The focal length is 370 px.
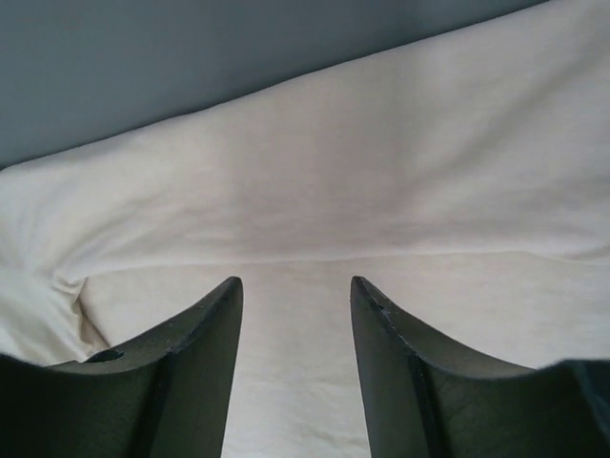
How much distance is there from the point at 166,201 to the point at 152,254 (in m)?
0.050

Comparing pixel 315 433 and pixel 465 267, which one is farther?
pixel 315 433

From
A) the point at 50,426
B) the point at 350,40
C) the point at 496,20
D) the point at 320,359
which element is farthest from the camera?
the point at 320,359

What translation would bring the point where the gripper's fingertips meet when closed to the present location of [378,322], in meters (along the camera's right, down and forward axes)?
(0.023, 0.003, -0.051)

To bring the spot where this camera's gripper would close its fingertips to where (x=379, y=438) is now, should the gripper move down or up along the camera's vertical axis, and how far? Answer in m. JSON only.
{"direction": "down", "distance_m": 0.033}

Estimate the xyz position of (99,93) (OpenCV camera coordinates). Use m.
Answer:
(-0.129, -0.087, 0.232)

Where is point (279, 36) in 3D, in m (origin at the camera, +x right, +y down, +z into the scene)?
(-0.013, -0.097, 0.184)

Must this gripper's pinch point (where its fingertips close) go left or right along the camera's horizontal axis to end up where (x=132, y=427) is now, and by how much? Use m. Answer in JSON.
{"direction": "left", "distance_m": 0.023}

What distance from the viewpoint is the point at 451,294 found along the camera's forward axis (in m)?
0.213

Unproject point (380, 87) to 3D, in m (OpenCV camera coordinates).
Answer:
(0.036, -0.069, 0.177)

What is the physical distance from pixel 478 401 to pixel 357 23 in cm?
17.1

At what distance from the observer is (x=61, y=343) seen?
1.225ft

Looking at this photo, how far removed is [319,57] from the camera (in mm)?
182

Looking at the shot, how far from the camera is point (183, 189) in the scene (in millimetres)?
240

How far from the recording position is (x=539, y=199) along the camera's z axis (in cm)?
17.6

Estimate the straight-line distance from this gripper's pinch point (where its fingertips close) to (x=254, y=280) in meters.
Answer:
0.113

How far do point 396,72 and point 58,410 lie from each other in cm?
17.6

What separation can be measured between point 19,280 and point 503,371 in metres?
0.406

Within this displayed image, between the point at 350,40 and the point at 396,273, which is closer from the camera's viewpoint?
the point at 350,40

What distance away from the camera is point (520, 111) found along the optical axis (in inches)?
6.39

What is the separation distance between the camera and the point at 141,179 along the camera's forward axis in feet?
0.810

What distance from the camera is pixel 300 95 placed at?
19.1 centimetres

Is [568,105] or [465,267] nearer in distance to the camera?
[568,105]

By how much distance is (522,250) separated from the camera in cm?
18.9

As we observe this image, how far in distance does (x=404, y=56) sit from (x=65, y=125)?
0.225 meters

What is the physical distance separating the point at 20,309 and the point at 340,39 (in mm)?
393

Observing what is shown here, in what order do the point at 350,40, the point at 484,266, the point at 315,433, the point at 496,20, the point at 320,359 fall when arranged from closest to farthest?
1. the point at 496,20
2. the point at 350,40
3. the point at 484,266
4. the point at 320,359
5. the point at 315,433
